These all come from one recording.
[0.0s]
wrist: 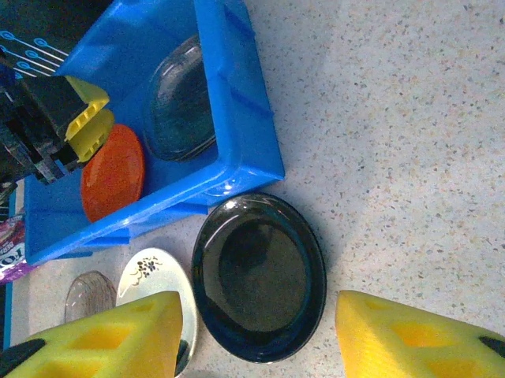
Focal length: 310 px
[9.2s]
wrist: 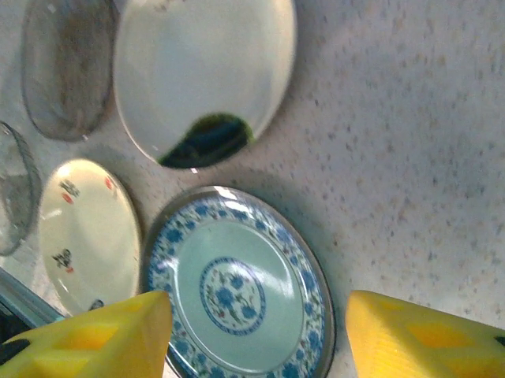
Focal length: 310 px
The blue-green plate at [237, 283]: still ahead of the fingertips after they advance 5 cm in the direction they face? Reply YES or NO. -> YES.
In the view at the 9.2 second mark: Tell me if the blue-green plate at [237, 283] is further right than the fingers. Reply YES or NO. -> NO.
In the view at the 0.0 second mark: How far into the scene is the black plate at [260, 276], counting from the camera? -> 28.9 cm.
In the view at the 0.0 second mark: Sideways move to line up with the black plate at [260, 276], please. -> 0.5 cm to the right.
